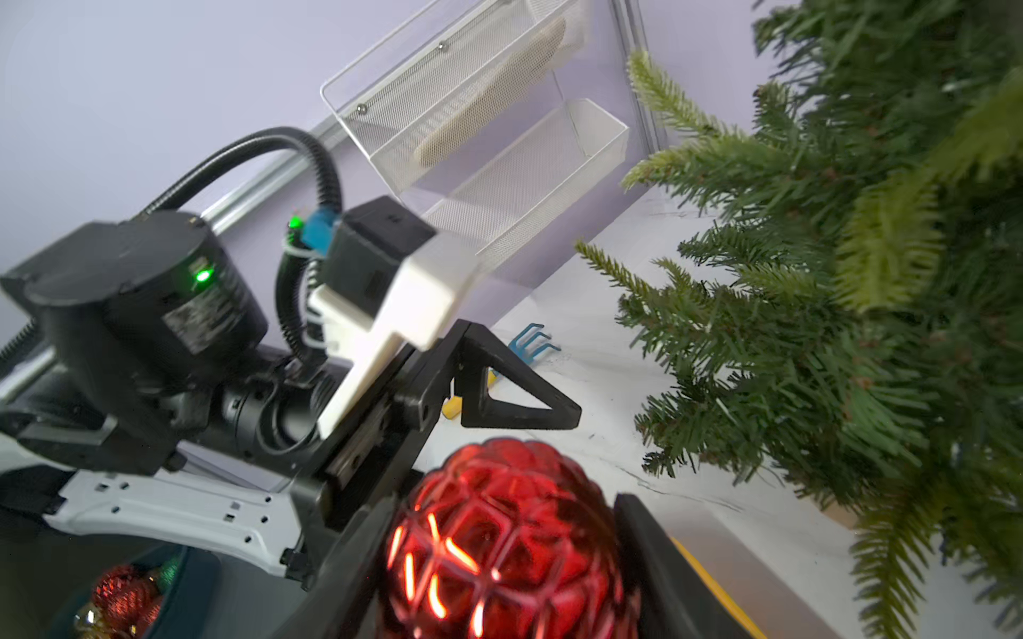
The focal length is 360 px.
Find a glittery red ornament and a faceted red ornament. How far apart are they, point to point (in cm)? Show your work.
Glittery red ornament: at (119, 575), depth ≈ 58.0 cm
Faceted red ornament: at (502, 544), depth ≈ 7.2 cm
Gap in the image plane ≈ 71.7 cm
Depth gap = 58.0 - 7.2 = 50.8 cm
Straight-line distance = sqrt(gap in the image plane^2 + depth gap^2) = sqrt(71.7^2 + 50.8^2) = 87.9 cm
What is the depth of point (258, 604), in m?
0.54
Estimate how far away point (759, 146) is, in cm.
14.4
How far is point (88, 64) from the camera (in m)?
0.39
